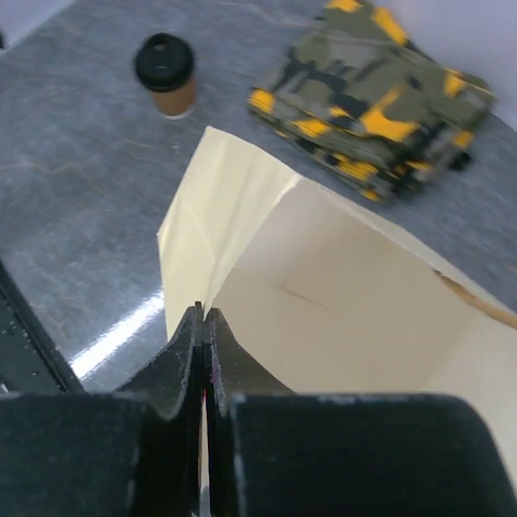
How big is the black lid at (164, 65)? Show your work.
Physical size ≈ 8.4 cm
Edges: (164, 33), (164, 92)
Apparent size = 92 - 33 = 59 px
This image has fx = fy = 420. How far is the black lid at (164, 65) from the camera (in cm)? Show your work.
Depth = focal length × physical size / apparent size = 420 × 8.4 / 59 = 59.8 cm
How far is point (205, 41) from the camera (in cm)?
70.9
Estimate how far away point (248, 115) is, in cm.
65.8
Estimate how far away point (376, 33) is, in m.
0.635
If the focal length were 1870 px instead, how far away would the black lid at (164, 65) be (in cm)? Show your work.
Depth = focal length × physical size / apparent size = 1870 × 8.4 / 59 = 266.2 cm
